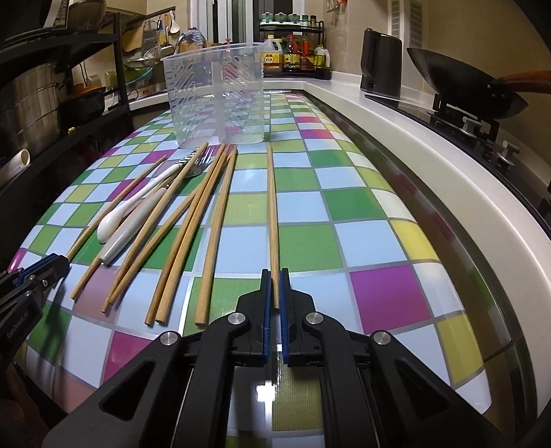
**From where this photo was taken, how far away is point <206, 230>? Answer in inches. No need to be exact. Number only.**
7

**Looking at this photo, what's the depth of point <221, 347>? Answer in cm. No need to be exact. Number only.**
6

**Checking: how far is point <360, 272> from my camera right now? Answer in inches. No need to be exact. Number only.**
5

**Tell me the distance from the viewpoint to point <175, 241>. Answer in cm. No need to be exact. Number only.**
15

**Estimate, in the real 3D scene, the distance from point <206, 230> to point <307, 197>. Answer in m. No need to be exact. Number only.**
0.09

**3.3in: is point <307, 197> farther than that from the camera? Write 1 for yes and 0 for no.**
1

